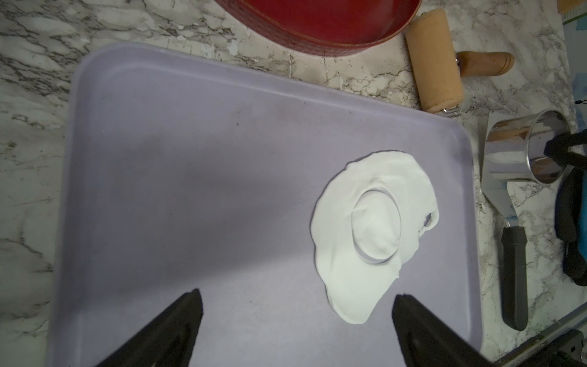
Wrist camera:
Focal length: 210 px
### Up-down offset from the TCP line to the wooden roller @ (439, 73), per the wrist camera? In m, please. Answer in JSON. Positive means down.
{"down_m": -0.091}

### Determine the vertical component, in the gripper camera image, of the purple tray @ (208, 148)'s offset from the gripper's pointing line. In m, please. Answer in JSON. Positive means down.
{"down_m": -0.041}

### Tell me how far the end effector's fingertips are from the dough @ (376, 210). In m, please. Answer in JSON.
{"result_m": 0.143}

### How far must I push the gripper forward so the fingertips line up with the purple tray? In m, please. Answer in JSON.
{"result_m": 0.091}

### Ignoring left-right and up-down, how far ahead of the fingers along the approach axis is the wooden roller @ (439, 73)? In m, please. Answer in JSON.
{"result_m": 0.188}

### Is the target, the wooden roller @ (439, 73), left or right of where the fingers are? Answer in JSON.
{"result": "right"}

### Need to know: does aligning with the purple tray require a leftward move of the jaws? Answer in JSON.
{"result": true}

